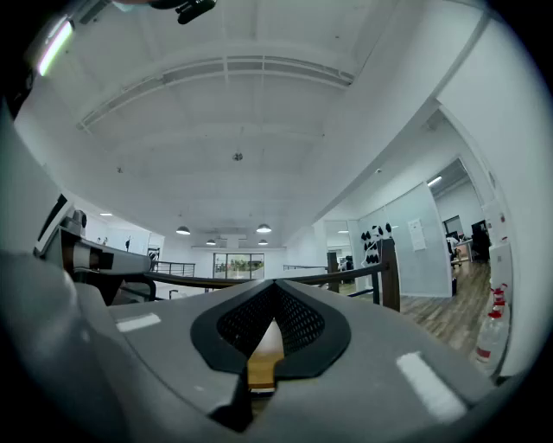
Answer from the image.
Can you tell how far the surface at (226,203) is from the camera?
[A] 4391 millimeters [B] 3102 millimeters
A
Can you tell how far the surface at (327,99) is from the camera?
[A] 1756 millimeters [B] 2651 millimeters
A
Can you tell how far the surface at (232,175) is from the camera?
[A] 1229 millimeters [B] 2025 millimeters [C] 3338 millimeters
C
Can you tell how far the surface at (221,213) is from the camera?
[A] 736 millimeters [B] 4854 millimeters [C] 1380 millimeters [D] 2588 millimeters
B
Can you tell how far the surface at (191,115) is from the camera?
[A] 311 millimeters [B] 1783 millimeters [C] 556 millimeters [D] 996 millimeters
B
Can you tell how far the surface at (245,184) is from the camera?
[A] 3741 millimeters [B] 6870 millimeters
A
